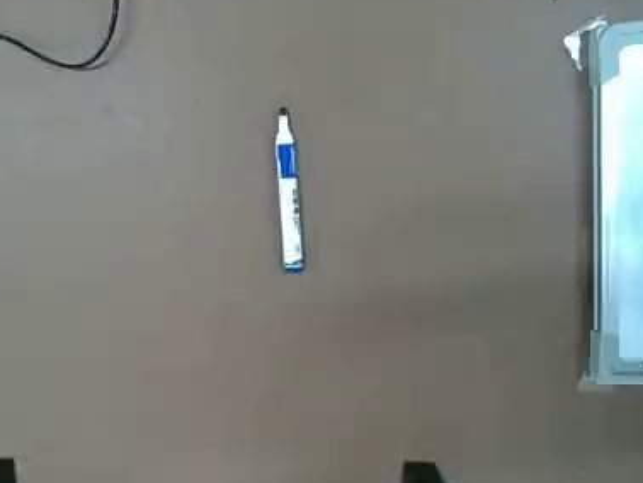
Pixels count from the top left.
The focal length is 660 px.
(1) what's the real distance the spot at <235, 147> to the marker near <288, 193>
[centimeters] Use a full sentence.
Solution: As the crow flies, the spot at <235, 147> to the marker near <288, 193> is 5.9 cm.
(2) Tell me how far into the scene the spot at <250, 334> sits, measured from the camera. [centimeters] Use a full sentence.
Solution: Measured from the camera, the spot at <250, 334> is 57.3 cm away.
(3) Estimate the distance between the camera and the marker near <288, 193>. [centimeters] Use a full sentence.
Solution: The camera is separated from the marker near <288, 193> by 55.0 cm.
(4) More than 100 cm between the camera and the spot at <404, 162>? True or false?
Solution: False
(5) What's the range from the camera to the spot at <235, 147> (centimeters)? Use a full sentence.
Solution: The picture puts the spot at <235, 147> at a depth of 55.3 cm.
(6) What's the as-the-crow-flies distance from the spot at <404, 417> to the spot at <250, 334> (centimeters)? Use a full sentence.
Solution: The distance of the spot at <404, 417> from the spot at <250, 334> is about 15.4 cm.
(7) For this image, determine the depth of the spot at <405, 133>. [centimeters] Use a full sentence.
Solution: Looking through the camera, the spot at <405, 133> is about 56.0 cm away.
